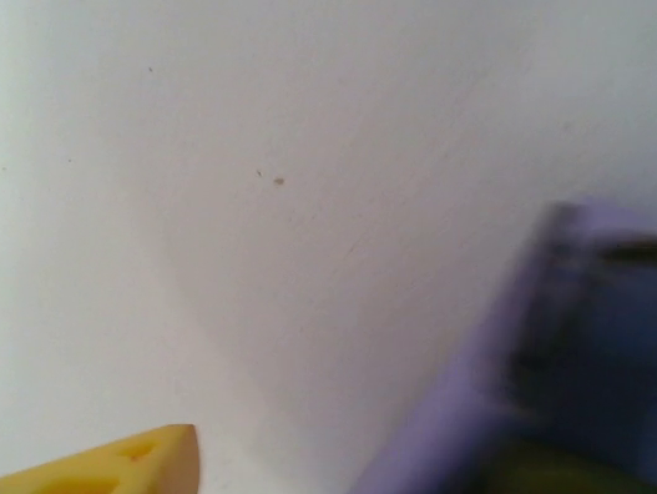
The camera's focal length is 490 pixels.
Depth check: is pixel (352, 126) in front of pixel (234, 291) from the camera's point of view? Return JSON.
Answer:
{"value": true}
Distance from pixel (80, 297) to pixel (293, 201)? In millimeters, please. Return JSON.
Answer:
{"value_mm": 108}
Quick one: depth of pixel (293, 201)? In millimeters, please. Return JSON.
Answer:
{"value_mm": 102}
